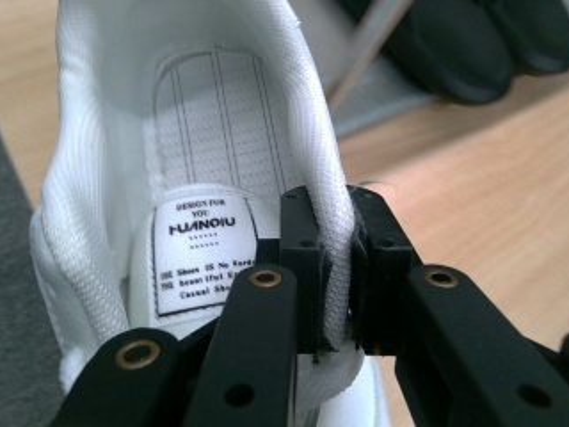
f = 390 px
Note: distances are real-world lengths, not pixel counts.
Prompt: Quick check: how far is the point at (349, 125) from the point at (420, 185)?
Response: In the real scene, the point at (349, 125) and the point at (420, 185) are separated by 6.8 cm, point to point.

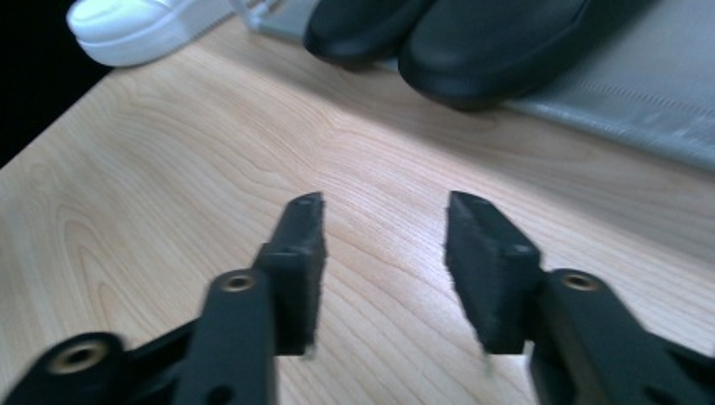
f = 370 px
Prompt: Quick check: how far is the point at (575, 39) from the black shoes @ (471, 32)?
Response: In the real scene, the point at (575, 39) and the black shoes @ (471, 32) are separated by 5.0 cm, point to point.

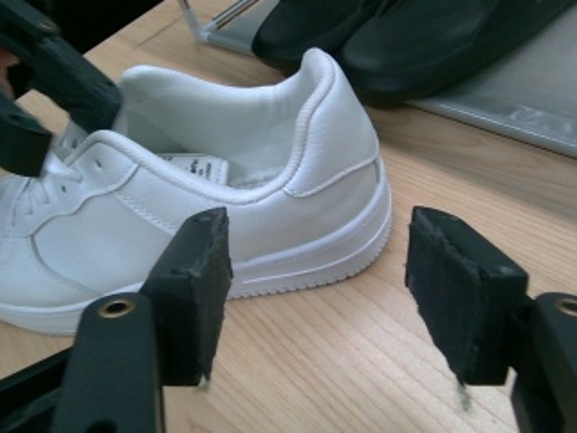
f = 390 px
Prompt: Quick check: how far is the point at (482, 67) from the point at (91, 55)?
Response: In the real scene, the point at (482, 67) and the point at (91, 55) are separated by 44.3 cm, point to point.

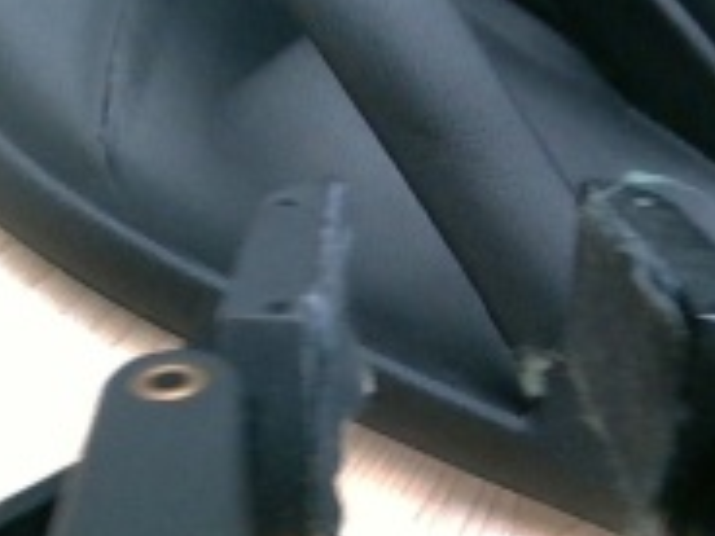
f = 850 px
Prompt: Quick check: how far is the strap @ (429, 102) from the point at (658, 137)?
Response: In the real scene, the strap @ (429, 102) and the point at (658, 137) are separated by 10.3 cm, point to point.

